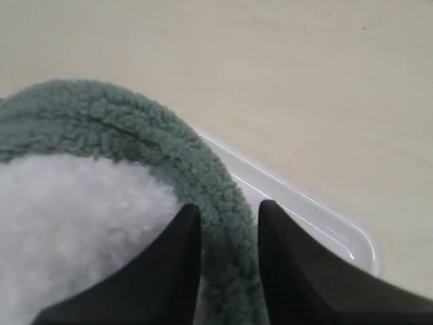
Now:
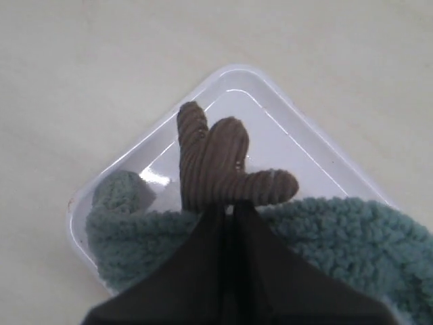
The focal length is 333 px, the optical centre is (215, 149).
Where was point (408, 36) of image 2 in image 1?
[273, 45]
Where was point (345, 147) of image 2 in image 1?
[236, 145]
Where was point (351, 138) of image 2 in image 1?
[240, 136]
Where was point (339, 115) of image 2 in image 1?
[226, 120]
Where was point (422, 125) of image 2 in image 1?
[300, 109]
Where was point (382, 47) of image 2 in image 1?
[252, 59]
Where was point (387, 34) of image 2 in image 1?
[254, 48]
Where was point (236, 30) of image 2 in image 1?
[131, 78]
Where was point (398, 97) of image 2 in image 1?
[274, 93]
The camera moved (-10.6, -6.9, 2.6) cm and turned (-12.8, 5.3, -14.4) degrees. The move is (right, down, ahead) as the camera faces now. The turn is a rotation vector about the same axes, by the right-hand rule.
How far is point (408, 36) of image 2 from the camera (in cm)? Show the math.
Same point in image 1: (273, 45)
Lens distortion: small
With the camera's turn undone = (273, 45) rotated by (12.8, -5.3, 14.4) degrees = (282, -25)
Parallax in x = 282 - 408 = -126 px
Pixels from centre = 282 - 215 = 67 px
Depth = (focal length × move right - pixels from centre × move ahead) / parallax = (333 × (-10.6) - 67 × 2.6) / (-126) = (-3529.8 - 174.2) / (-126) = -3704 / (-126) = 29.4 cm
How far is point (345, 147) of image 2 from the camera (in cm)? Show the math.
Same point in image 1: (236, 145)
Lens distortion: small
With the camera's turn undone = (236, 145) rotated by (12.8, -5.3, 14.4) degrees = (215, 72)
Parallax in x = 215 - 345 = -130 px
Pixels from centre = 215 - 215 = 0 px
Depth = (focal length × move right - pixels from centre × move ahead) / parallax = (333 × (-10.6) - 0 × 2.6) / (-130) = (-3529.8 - 0) / (-130) = -3529.8 / (-130) = 27.2 cm
